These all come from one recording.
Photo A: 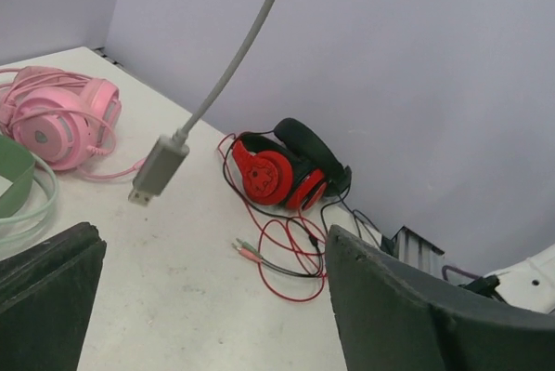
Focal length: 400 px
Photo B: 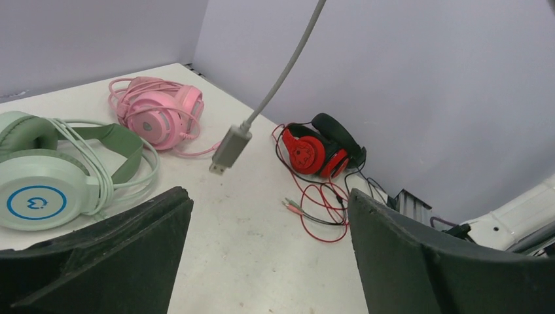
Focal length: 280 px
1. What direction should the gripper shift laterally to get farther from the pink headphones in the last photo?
right
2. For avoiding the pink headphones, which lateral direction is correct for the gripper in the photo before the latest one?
right
